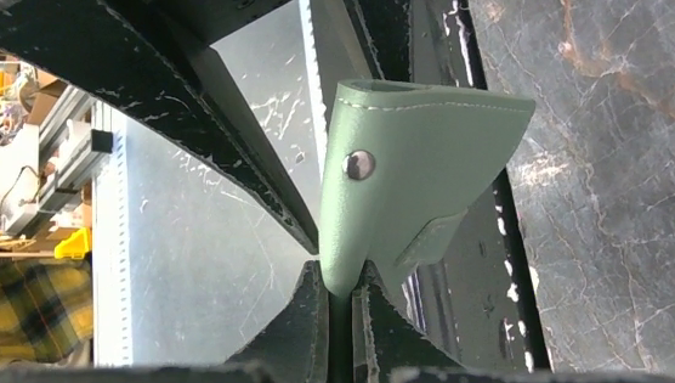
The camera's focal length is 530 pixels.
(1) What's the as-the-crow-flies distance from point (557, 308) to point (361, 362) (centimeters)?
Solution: 18.6
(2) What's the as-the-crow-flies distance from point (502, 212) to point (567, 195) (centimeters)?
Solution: 3.4
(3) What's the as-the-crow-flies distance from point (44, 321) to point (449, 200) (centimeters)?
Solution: 93.5
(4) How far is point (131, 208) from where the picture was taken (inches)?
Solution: 24.1
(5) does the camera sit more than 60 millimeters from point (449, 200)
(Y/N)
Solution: Y
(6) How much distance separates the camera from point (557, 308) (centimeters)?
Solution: 23.5
